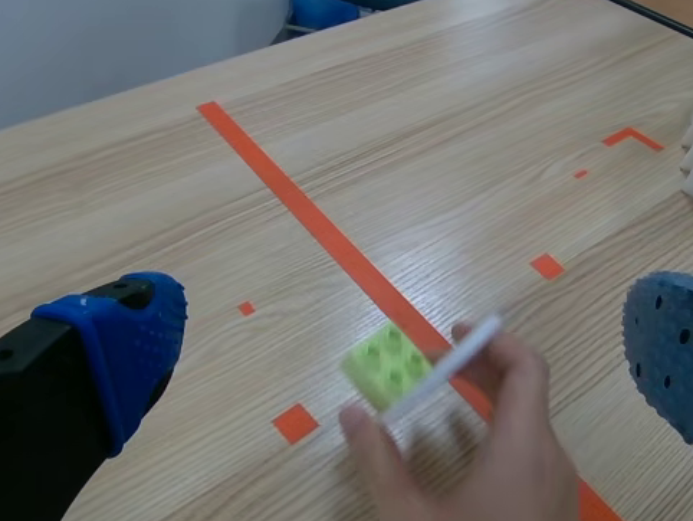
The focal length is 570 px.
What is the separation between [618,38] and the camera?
64.1 centimetres

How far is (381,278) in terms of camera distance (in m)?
0.402

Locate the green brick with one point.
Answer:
(393, 363)

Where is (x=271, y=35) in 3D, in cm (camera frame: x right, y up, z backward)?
(-23.3, 69.5, -176.3)

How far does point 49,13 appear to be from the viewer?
1157 mm

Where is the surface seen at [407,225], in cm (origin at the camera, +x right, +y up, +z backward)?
(4.7, 2.7, -43.7)

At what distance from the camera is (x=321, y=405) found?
335 mm

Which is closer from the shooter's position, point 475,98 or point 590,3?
point 475,98

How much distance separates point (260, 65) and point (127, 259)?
0.910 feet

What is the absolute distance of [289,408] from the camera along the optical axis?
0.334 meters

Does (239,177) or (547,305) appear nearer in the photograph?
(547,305)

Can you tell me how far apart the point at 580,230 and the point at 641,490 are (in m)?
0.202

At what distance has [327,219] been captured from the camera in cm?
44.1

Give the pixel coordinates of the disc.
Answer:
(460, 357)

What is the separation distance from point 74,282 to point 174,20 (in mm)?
1198

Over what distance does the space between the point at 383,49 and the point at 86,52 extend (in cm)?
89.3

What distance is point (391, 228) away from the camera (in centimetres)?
43.6

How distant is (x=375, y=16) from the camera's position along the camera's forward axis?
66.3cm
